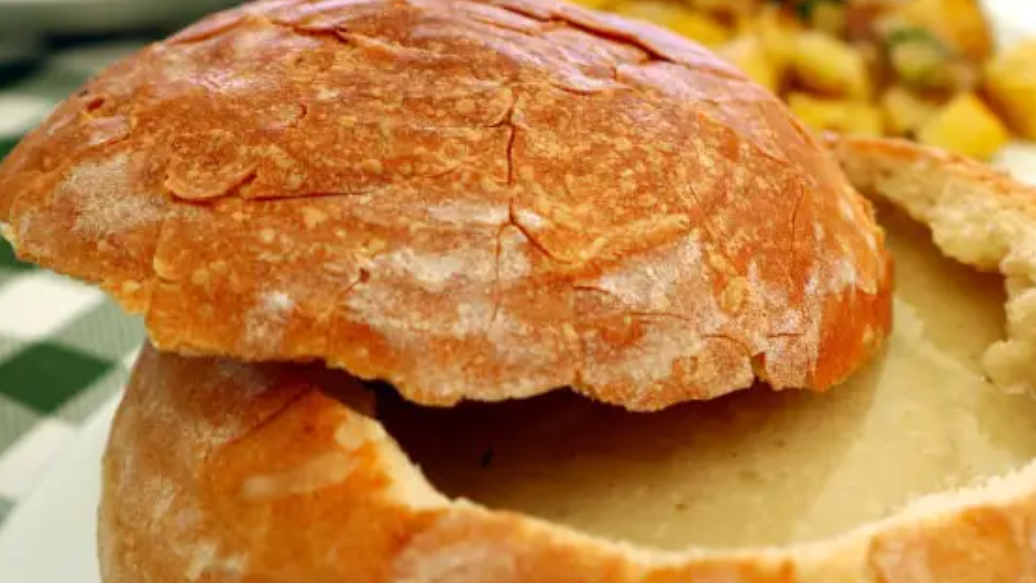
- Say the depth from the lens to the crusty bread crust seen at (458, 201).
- 17.3 cm
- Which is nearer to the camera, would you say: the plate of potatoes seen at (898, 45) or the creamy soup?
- the creamy soup
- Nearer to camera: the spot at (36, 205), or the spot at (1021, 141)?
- the spot at (36, 205)
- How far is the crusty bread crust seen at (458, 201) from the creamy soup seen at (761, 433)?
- 5.8 cm
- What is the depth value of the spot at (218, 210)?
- 17.2 cm
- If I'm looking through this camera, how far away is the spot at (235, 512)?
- 17.2 cm
